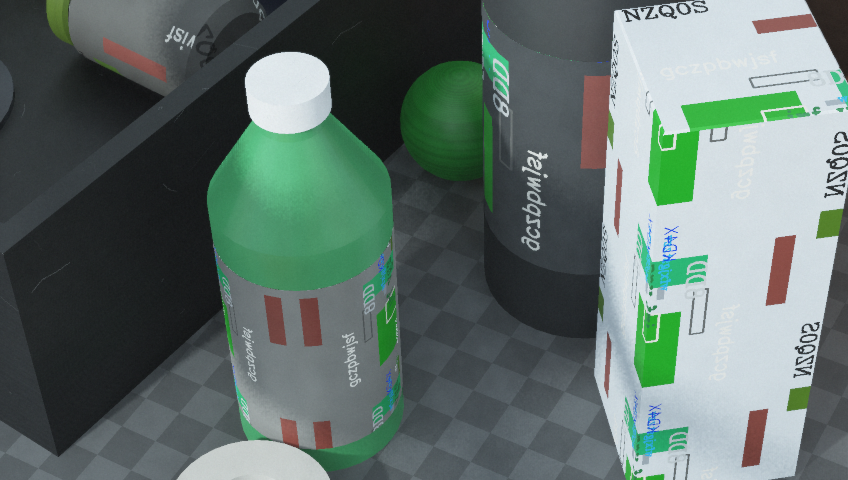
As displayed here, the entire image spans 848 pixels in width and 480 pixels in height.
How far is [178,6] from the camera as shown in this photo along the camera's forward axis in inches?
34.24

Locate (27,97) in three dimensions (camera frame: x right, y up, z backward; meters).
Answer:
(-0.201, 0.072, -0.919)

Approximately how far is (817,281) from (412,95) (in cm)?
25.3

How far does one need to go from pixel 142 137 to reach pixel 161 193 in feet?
0.104

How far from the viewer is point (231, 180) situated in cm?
66.5

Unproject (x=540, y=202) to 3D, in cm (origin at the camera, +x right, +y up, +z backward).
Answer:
(4.8, 1.5, -74.5)

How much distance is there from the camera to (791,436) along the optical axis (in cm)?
71.8

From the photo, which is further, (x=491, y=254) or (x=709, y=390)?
(x=491, y=254)

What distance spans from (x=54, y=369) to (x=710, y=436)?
0.262 m

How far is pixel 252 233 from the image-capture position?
66.0 centimetres

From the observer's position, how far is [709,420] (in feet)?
2.305

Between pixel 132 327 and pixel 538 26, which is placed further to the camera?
pixel 132 327

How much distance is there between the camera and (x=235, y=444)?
734 millimetres

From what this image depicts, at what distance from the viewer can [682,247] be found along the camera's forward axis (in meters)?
0.632

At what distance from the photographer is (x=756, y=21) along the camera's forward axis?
634mm

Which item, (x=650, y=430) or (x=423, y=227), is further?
(x=423, y=227)

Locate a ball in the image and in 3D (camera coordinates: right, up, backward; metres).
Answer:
[446, 121], at (0.010, 0.054, -0.830)

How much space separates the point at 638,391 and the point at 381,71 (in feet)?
0.753
